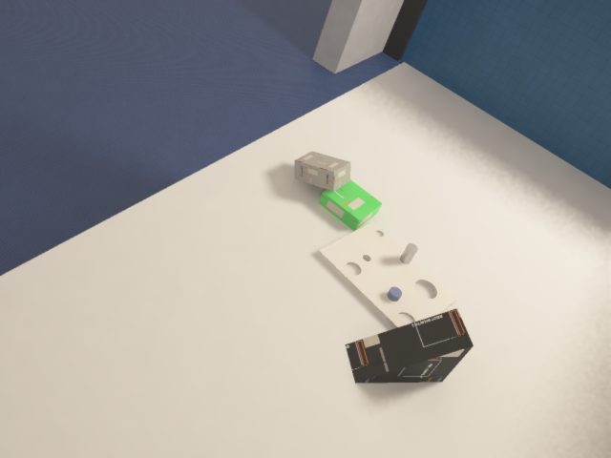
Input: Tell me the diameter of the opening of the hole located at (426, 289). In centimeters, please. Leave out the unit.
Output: 4
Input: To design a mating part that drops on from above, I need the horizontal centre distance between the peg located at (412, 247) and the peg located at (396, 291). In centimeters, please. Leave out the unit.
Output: 9
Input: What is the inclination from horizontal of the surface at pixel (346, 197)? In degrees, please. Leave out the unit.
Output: 0
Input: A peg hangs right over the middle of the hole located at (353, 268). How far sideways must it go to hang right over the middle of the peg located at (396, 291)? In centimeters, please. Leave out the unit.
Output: 8
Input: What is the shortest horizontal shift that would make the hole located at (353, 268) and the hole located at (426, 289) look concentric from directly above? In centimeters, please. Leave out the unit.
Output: 13
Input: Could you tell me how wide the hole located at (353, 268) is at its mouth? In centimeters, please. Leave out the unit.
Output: 3
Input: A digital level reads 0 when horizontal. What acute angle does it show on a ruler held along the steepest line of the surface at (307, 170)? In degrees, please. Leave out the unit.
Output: 89
